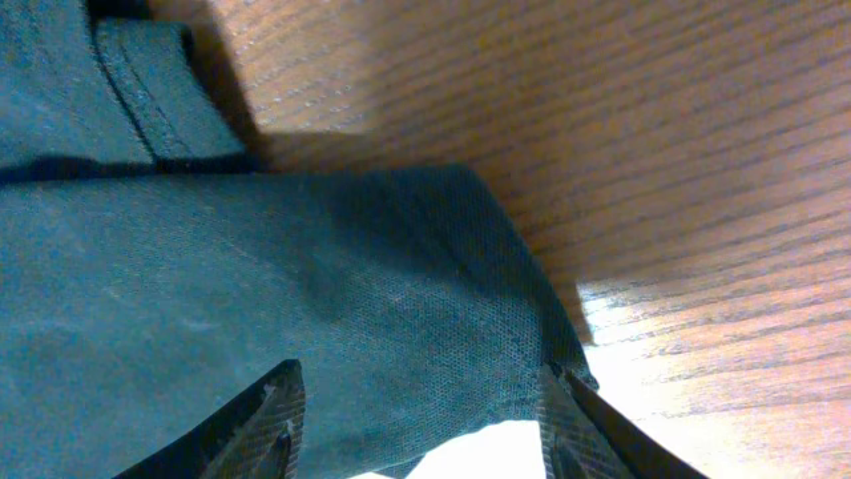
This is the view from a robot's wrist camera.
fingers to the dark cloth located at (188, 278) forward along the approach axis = 3.2 cm
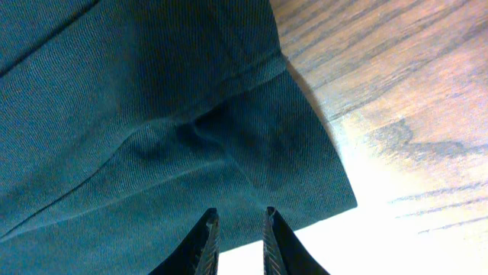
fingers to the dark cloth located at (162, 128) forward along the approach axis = 3.4 cm
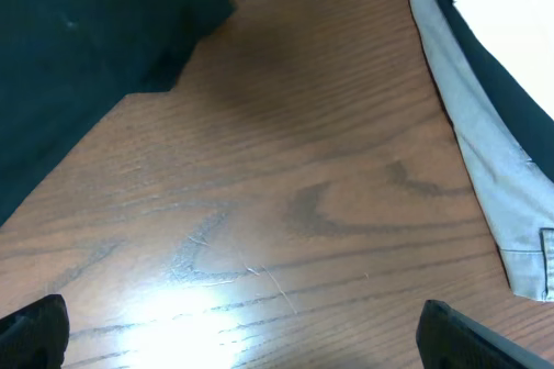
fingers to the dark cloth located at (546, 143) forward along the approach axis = 15.4 cm
